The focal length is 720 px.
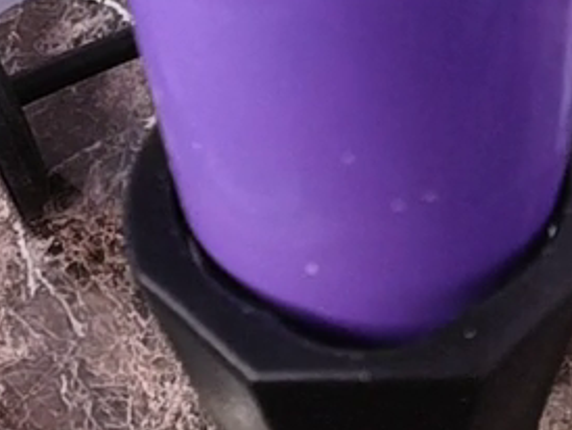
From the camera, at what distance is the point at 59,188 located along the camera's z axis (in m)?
0.349

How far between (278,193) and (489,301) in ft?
0.065

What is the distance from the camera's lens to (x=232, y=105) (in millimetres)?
44

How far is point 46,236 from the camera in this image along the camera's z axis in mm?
333

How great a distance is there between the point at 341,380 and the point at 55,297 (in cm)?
28.0

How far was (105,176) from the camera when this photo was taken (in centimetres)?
34.5

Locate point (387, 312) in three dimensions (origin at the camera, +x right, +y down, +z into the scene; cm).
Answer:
(0.8, 0.7, 5.3)

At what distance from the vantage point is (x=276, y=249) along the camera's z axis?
5.1 centimetres

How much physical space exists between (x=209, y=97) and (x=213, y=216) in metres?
0.011

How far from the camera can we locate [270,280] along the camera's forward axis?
5.4 centimetres

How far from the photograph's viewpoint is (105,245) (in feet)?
1.048

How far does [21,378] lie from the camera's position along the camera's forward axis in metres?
0.289

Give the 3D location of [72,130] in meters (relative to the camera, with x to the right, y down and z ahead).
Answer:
(-0.115, -0.044, 0.371)

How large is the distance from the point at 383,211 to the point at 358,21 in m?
0.014

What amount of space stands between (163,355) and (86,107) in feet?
0.532

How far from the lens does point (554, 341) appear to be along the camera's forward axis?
58 mm

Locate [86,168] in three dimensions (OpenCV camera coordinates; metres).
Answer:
(-0.101, -0.023, 0.352)
